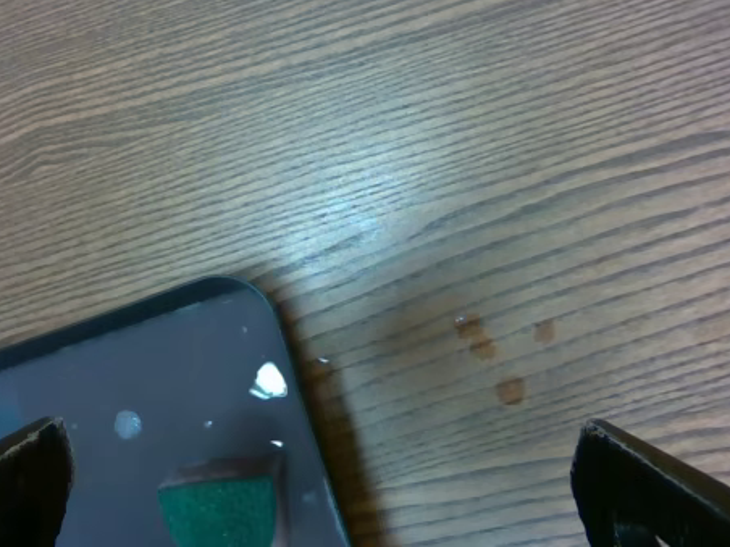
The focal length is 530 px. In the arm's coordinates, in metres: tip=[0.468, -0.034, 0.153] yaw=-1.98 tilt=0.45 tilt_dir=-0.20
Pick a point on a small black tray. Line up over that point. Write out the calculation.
Small black tray: at (131, 402)
Going straight down, the gripper lands at: (353, 330)
Offset right in the picture ≈ -0.110 m
Offset up in the picture ≈ -0.039 m
Picture right, in the arm's axes = (cos(yaw), sin(yaw)) = (cos(-1.98), sin(-1.98)) = (-0.398, -0.917)
Picture up, in the arm's axes = (-sin(yaw), cos(yaw)) = (0.917, -0.398)
Move = offset right * picture right + offset up * picture up = -0.110 * (-0.398, -0.917) + (-0.039) * (0.917, -0.398) = (0.008, 0.116) m
New position = tip + move = (0.468, -0.034) + (0.008, 0.116) = (0.476, 0.082) m
Length of the move = sqrt(0.008^2 + 0.116^2) = 0.116 m
Lined up already (within 0.02 m)? 0.116 >= 0.02, so no
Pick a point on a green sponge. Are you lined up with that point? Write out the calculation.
Green sponge: at (218, 501)
Going straight down, the gripper lands at: (353, 330)
Offset right in the picture ≈ -0.057 m
Offset up in the picture ≈ -0.073 m
Picture right, in the arm's axes = (cos(yaw), sin(yaw)) = (cos(-1.98), sin(-1.98)) = (-0.398, -0.917)
Picture up, in the arm's axes = (-sin(yaw), cos(yaw)) = (0.917, -0.398)
Move = offset right * picture right + offset up * picture up = -0.057 * (-0.398, -0.917) + (-0.073) * (0.917, -0.398) = (-0.044, 0.081) m
New position = tip + move = (0.468, -0.034) + (-0.044, 0.081) = (0.424, 0.047) m
Length of the move = sqrt((-0.044)^2 + 0.081^2) = 0.092 m
Lined up (within 0.02 m)? 0.092 >= 0.02, so no
